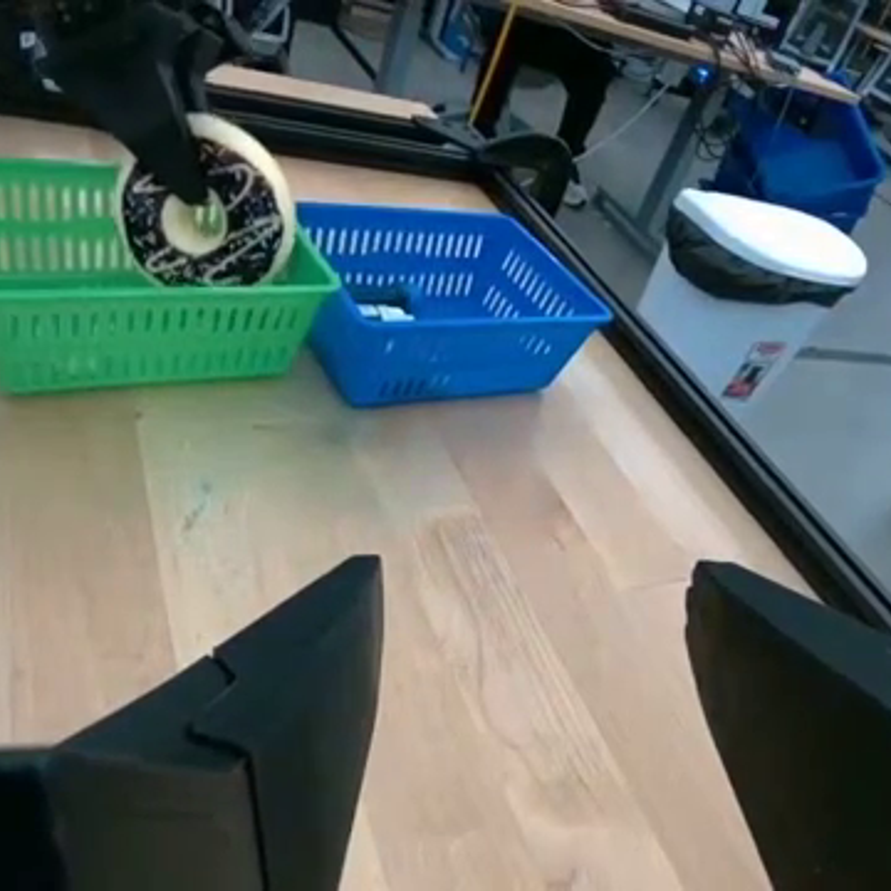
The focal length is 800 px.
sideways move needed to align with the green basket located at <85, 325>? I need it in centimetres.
left by 16.0 centimetres

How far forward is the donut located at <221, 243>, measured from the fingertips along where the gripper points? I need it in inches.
10.9 inches

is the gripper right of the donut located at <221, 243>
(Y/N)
Y

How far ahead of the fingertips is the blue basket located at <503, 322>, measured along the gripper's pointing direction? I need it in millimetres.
287 millimetres

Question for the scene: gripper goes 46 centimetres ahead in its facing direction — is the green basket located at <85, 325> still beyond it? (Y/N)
N

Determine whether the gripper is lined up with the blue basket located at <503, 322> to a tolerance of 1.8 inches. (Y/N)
Y

